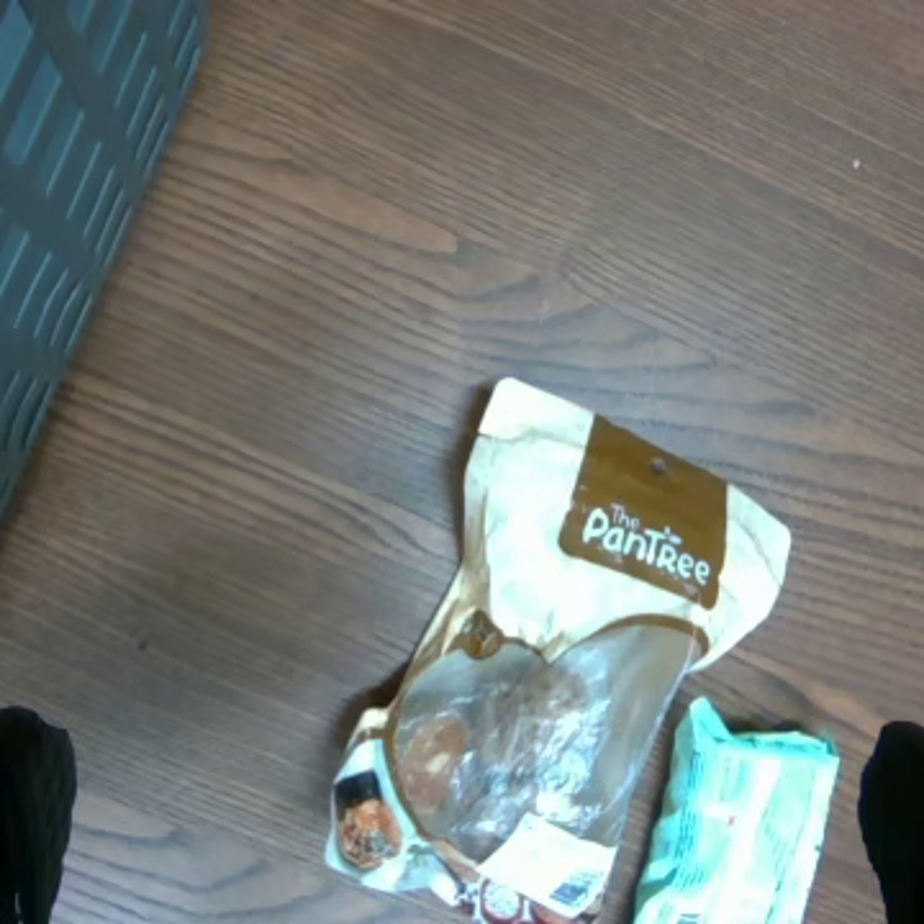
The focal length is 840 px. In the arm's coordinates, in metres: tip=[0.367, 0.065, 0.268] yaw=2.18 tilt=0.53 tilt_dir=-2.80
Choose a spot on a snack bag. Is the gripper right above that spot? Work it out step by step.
Snack bag: pixel (624, 555)
Where the gripper would land: (364, 573)
Offset right in the picture ~ 0.101 m
Offset up in the picture ~ 0.011 m
Picture right, in the arm's axes = (cos(yaw), sin(yaw)) = (cos(2.18), sin(2.18)) = (-0.572, 0.820)
Picture up, in the arm's axes = (-sin(yaw), cos(yaw)) = (-0.820, -0.572)
Move = offset right * picture right + offset up * picture up = 0.101 * (-0.572, 0.820) + 0.011 * (-0.820, -0.572) = (-0.067, 0.077) m
New position = tip + move = (0.367, 0.065) + (-0.067, 0.077) = (0.300, 0.142) m
Distance to move = sqrt((-0.067)**2 + 0.077**2) = 0.102 m
Lined up (within 0.02 m)? 0.102 >= 0.02, so no
